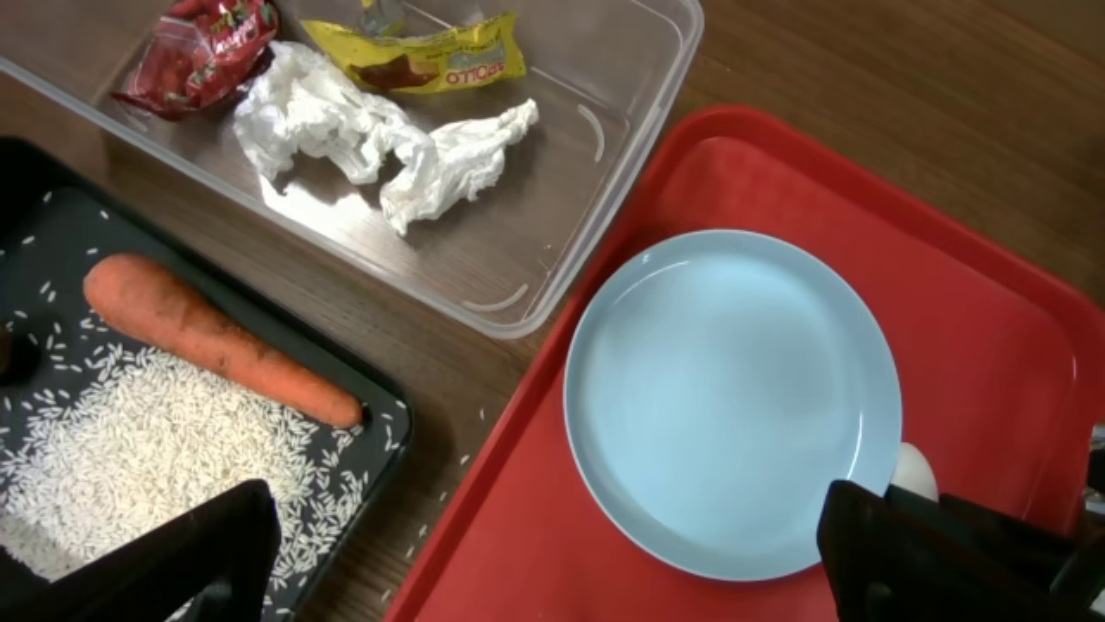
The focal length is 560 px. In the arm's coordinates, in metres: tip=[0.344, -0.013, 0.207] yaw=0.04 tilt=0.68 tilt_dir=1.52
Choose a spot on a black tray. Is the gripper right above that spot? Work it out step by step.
Black tray: at (59, 209)
Spot straight below the gripper: (520, 460)
Gap right in the picture ≈ -0.265 m
Gap up in the picture ≈ 0.134 m
Picture right, in the arm's axes = (cos(yaw), sin(yaw)) = (cos(0.04), sin(0.04)) = (0.999, 0.040)
Picture up, in the arm's axes = (-sin(yaw), cos(yaw)) = (-0.040, 0.999)
Move = gap right × picture right + gap up × picture up = -0.265 × (0.999, 0.040) + 0.134 × (-0.040, 0.999) = (-0.270, 0.123) m
New position = tip + move = (0.344, -0.013) + (-0.270, 0.123) = (0.074, 0.110) m
Distance to move = √((-0.270)² + 0.123²) = 0.297 m
Lined up (within 0.02 m)? 0.297 ≥ 0.02, so no
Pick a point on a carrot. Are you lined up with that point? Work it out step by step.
Carrot: at (140, 296)
Spot straight below the gripper: (520, 460)
Gap right in the picture ≈ -0.191 m
Gap up in the picture ≈ 0.078 m
Picture right, in the arm's axes = (cos(yaw), sin(yaw)) = (cos(0.04), sin(0.04)) = (0.999, 0.040)
Picture up, in the arm's axes = (-sin(yaw), cos(yaw)) = (-0.040, 0.999)
Move = gap right × picture right + gap up × picture up = -0.191 × (0.999, 0.040) + 0.078 × (-0.040, 0.999) = (-0.194, 0.070) m
New position = tip + move = (0.344, -0.013) + (-0.194, 0.070) = (0.150, 0.057) m
Distance to move = √((-0.194)² + 0.070²) = 0.206 m
Lined up (within 0.02 m)? 0.206 ≥ 0.02, so no
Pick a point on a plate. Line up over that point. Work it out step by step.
Plate: at (734, 396)
Spot straight below the gripper: (520, 460)
Gap right in the picture ≈ 0.121 m
Gap up in the picture ≈ 0.036 m
Picture right, in the arm's axes = (cos(yaw), sin(yaw)) = (cos(0.04), sin(0.04)) = (0.999, 0.040)
Picture up, in the arm's axes = (-sin(yaw), cos(yaw)) = (-0.040, 0.999)
Move = gap right × picture right + gap up × picture up = 0.121 × (0.999, 0.040) + 0.036 × (-0.040, 0.999) = (0.119, 0.041) m
New position = tip + move = (0.344, -0.013) + (0.119, 0.041) = (0.463, 0.028) m
Distance to move = √(0.119² + 0.041²) = 0.126 m
Lined up before moving (within 0.02 m)? 0.126 ≥ 0.02, so no
